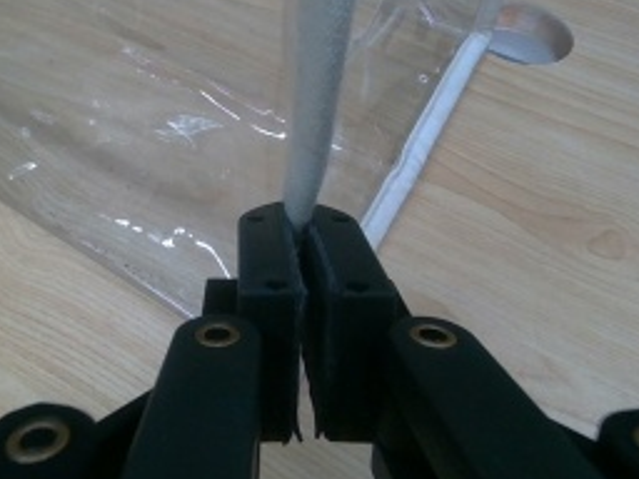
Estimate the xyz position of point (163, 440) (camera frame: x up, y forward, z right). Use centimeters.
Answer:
(-2.1, 5.4, -1.6)

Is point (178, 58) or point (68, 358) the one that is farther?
point (178, 58)

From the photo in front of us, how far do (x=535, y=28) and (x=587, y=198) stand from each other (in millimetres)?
116

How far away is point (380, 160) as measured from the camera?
0.23m

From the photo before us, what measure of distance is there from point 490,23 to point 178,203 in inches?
7.06

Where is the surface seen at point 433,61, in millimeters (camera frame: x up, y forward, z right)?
(84, 264, 52)

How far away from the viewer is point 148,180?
0.20m

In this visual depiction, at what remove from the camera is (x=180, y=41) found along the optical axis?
9.95 inches

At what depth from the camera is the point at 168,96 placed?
0.23 meters

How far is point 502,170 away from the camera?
0.23 m

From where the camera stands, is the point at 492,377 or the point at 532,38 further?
the point at 532,38

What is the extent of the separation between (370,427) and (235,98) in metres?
0.18

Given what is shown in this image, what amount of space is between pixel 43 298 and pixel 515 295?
6.37 inches

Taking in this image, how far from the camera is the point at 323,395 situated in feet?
0.27

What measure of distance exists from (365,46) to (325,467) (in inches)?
7.22

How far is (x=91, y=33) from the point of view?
0.817 ft

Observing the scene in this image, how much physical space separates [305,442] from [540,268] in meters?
0.10

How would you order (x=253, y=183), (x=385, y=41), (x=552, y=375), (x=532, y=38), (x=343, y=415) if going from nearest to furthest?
(x=343, y=415), (x=552, y=375), (x=253, y=183), (x=385, y=41), (x=532, y=38)

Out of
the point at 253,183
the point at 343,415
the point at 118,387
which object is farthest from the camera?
the point at 253,183

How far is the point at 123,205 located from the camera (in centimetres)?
19.8

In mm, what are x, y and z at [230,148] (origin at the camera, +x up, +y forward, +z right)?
(37, 219, -37)

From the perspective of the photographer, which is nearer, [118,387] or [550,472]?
[550,472]

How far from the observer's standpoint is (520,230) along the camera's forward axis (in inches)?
8.43
